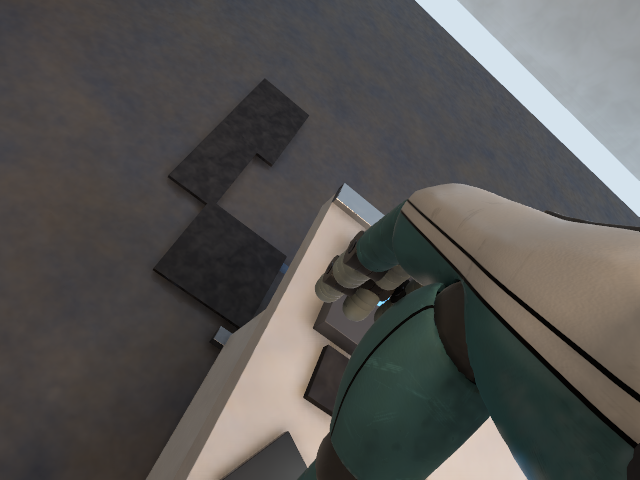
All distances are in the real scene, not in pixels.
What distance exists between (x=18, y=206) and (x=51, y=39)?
0.859 meters

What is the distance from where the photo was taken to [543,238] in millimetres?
75

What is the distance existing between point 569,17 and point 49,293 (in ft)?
18.631

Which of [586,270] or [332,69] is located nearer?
[586,270]

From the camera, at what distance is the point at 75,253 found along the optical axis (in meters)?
1.591

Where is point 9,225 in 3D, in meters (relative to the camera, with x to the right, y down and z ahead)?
(-1.060, -0.050, 1.516)

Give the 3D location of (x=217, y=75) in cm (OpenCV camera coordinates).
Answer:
(-55.6, -89.3, 241.0)

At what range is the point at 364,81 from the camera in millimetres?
3218

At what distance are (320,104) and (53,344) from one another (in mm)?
2010

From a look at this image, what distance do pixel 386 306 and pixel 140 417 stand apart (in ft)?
4.935

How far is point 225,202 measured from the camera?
205.3 cm

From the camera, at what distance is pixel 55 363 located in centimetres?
140.7

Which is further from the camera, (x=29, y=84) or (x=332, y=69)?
(x=332, y=69)

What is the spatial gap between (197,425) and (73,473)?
0.413 metres

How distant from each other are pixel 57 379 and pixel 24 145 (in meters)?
0.887

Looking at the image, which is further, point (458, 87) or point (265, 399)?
point (458, 87)

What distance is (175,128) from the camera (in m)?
2.091

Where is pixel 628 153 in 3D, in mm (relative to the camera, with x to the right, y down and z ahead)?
(3947, -1107, 5680)

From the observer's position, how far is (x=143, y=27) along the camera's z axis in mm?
2274

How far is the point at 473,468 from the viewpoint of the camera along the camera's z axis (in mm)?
1011

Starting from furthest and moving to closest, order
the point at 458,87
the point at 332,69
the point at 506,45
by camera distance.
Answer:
the point at 506,45
the point at 458,87
the point at 332,69

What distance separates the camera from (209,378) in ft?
5.024

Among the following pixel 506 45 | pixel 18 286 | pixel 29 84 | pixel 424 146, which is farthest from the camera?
pixel 506 45
